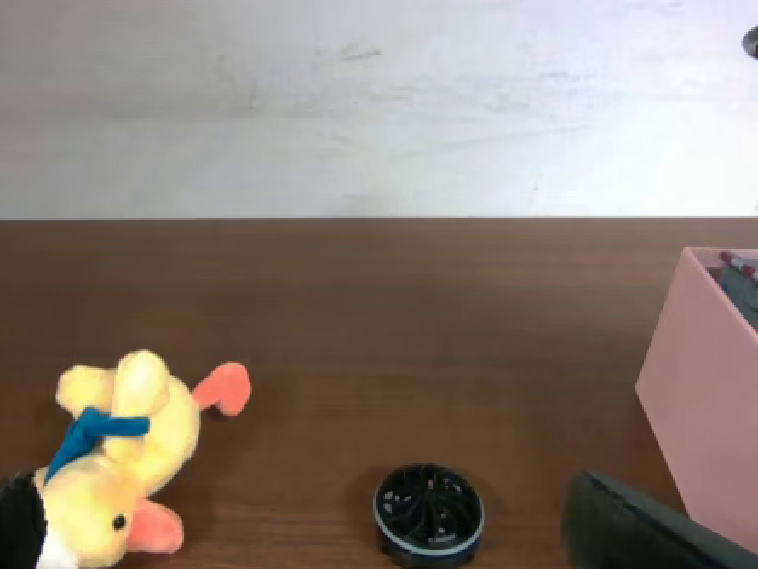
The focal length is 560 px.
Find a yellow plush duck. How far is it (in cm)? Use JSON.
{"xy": [132, 406], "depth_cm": 27.7}
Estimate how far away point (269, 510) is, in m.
0.297
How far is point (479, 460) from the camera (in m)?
0.318
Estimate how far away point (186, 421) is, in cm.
29.9
